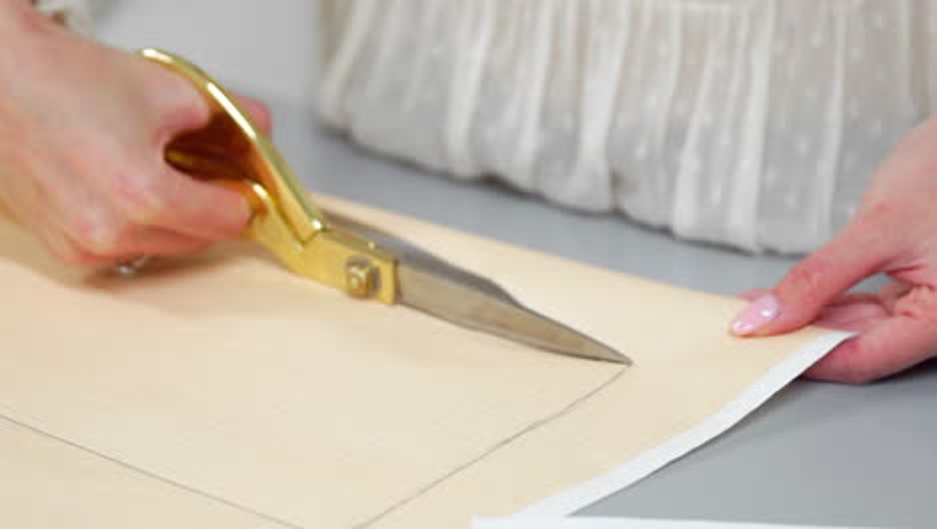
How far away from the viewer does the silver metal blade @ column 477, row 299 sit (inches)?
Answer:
30.0
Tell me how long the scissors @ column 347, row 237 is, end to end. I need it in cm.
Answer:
21.5
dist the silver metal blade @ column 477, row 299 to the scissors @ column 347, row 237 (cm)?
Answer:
6.1
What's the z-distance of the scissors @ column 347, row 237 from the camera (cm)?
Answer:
79.2
